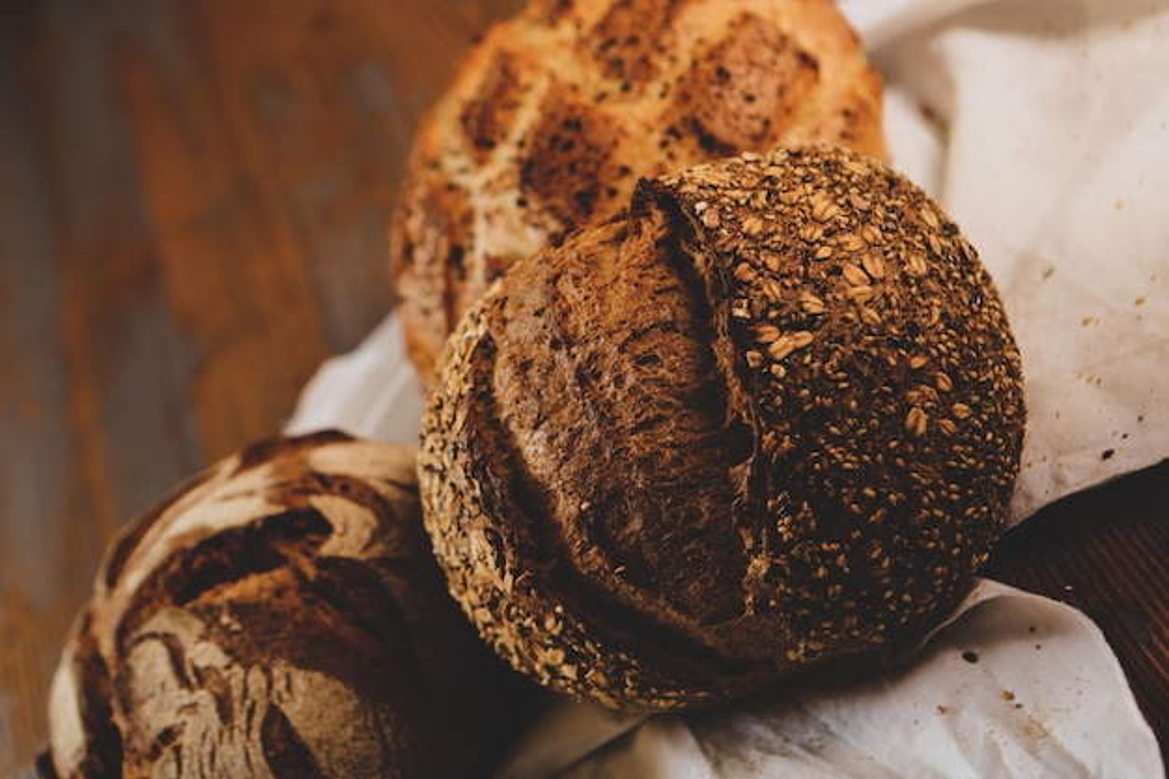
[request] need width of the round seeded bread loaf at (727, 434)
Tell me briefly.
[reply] Around 8 inches, I'd say.
